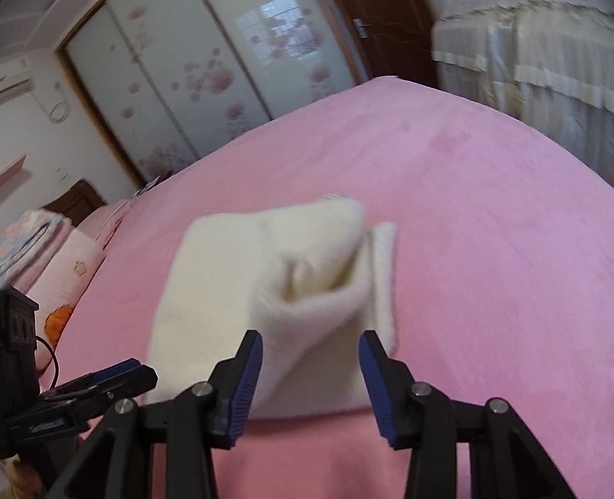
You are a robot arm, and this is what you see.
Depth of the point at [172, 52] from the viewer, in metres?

1.494 metres

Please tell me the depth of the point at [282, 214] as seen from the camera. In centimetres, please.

36.1 centimetres

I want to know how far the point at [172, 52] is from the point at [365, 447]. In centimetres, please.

240.1 centimetres

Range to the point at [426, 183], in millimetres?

380 millimetres

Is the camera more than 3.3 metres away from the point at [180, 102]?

no

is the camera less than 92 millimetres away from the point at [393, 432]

yes

